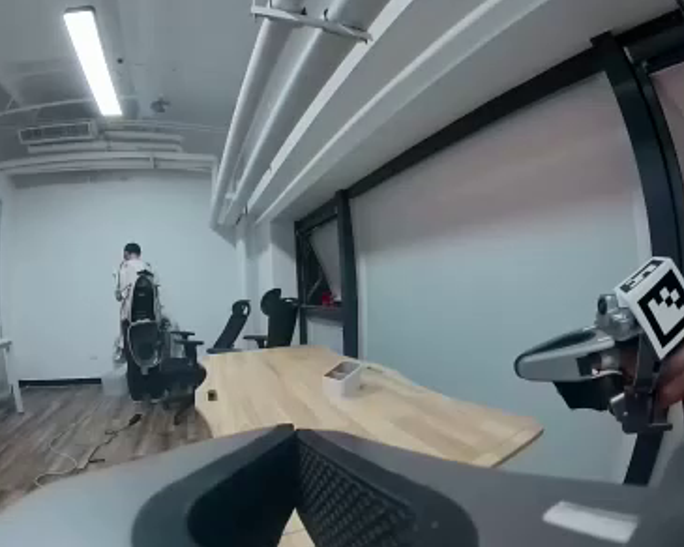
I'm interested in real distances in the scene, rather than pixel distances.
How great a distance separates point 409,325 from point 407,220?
1.959ft

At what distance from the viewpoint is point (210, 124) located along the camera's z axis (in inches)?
125.07

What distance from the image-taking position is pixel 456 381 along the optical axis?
1.307 meters

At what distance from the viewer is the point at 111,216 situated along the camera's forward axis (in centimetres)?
282.0

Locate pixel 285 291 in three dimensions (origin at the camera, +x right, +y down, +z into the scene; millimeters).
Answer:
(-570, 180, 2826)

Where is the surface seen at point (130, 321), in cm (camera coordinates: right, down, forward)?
(-196.2, 43.7, 214.8)

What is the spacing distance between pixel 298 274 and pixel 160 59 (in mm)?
2610

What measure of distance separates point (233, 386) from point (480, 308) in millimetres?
1088

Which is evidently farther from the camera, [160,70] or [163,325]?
[163,325]

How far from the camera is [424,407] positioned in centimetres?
79.6

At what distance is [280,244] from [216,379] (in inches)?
76.12

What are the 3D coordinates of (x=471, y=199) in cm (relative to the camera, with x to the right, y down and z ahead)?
(58.4, -33.1, 123.5)

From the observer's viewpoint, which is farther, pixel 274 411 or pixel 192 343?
pixel 192 343

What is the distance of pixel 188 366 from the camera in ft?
7.612

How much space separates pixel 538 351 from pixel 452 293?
1103 millimetres

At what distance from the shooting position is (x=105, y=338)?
8.697ft

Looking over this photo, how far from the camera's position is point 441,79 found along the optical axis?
2.990 feet

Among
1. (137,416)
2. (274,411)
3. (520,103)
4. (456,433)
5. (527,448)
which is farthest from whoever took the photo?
(137,416)

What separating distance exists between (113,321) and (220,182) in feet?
7.450

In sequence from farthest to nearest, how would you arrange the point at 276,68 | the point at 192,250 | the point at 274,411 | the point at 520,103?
the point at 192,250 > the point at 276,68 > the point at 520,103 > the point at 274,411

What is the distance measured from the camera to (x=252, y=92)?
1172 millimetres

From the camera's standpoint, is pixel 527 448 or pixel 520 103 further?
pixel 520 103

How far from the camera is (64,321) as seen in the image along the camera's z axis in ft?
7.798
